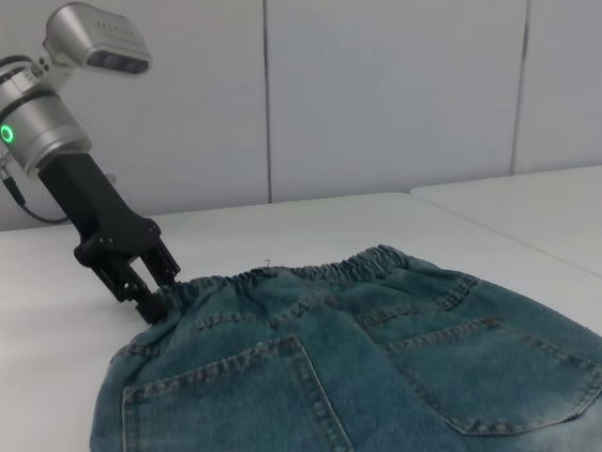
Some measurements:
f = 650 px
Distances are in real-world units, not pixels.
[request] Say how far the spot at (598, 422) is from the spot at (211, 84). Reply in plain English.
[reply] Close to 0.601m.
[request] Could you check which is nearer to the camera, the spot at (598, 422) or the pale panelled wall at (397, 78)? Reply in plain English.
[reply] The spot at (598, 422) is closer.
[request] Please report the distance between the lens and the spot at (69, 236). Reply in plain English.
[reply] 0.761m from the camera.
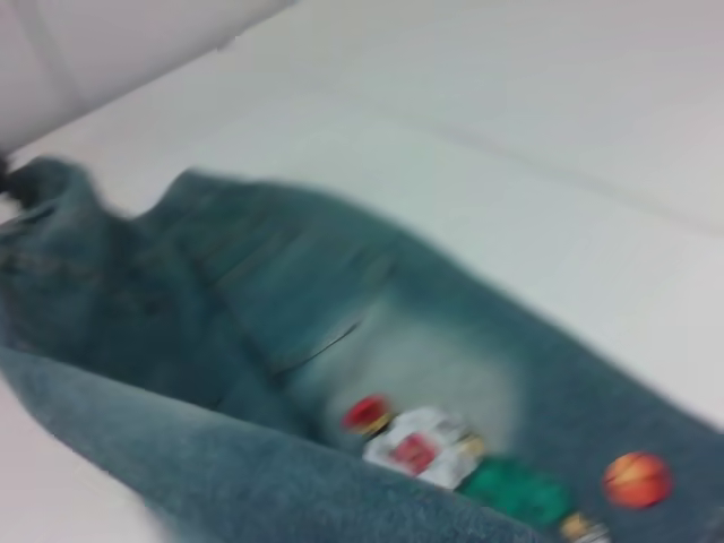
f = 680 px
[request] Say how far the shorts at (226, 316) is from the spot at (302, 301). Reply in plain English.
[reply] Close to 0.057m.
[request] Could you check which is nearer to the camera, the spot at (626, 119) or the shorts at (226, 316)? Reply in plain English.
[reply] The shorts at (226, 316) are closer.
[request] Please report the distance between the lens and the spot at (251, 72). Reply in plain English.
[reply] 0.841m from the camera.
